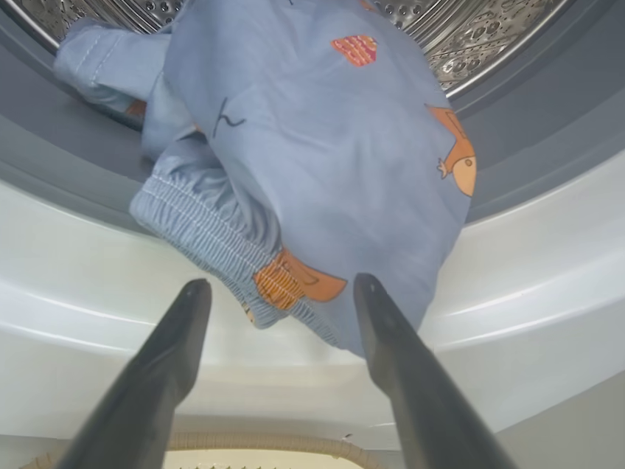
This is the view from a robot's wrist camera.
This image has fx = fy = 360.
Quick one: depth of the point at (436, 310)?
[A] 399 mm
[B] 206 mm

[B] 206 mm

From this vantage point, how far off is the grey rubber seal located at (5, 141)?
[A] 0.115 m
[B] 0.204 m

[A] 0.115 m

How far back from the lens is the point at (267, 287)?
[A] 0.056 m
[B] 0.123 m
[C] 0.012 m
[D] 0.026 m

[B] 0.123 m

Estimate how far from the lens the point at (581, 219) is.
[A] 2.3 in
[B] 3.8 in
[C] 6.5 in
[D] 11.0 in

[C] 6.5 in

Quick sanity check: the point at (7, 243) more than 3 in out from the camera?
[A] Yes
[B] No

[A] Yes

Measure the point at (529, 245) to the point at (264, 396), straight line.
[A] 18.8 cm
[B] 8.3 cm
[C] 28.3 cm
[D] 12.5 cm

[A] 18.8 cm

